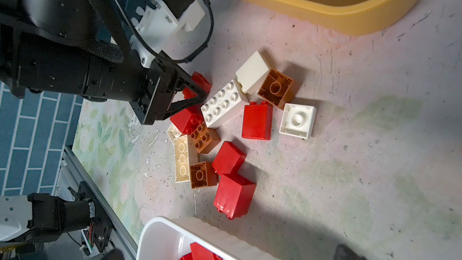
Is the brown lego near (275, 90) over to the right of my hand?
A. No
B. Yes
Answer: B
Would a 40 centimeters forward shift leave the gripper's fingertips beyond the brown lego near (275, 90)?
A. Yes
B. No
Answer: A
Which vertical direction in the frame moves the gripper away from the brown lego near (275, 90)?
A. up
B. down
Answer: B
